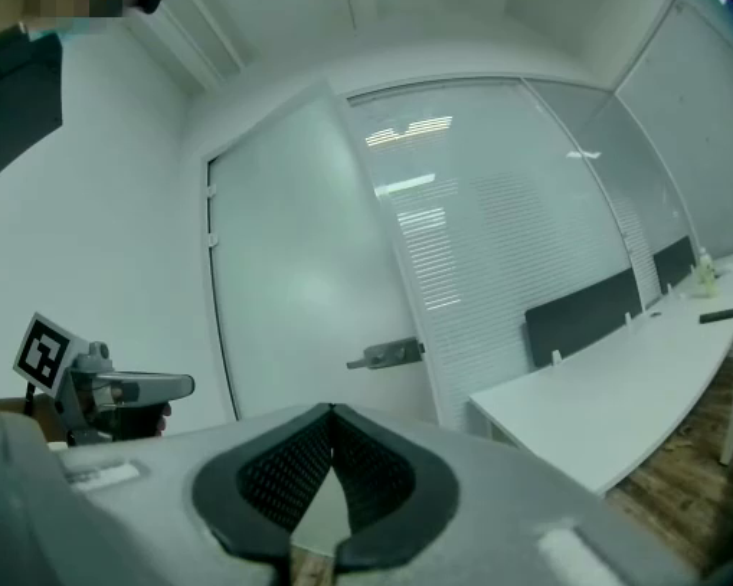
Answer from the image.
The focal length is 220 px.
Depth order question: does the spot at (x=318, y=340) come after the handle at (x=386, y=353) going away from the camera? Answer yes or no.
yes
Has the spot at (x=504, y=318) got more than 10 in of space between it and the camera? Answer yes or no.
yes
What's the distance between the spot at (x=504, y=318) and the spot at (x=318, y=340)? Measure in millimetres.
Close to 739 mm.
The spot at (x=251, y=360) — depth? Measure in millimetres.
About 857 mm.
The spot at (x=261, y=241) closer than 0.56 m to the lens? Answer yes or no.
no
